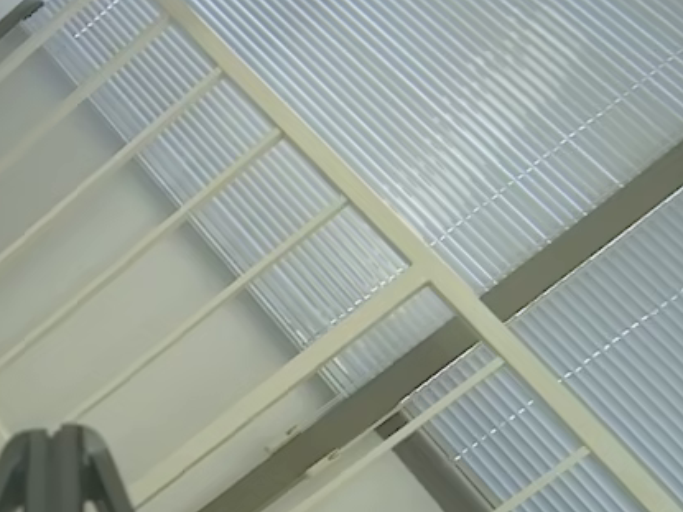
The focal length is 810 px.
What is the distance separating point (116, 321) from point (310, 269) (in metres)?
0.33

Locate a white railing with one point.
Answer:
[321,160]

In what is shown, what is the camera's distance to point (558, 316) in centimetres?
144.0

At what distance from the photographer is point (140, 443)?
1268 millimetres

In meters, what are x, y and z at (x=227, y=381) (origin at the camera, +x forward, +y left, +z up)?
(1.299, 0.176, -0.203)

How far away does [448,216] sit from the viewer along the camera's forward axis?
1.49 m

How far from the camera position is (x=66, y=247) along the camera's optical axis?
1.34m

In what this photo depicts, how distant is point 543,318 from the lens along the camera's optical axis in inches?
56.58

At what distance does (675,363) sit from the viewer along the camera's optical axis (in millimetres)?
1441

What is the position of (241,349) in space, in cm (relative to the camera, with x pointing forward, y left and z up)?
(131.7, 15.8, -15.3)

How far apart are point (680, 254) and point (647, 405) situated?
0.24m

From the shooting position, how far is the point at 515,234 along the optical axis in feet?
4.89

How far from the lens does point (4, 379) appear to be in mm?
1285
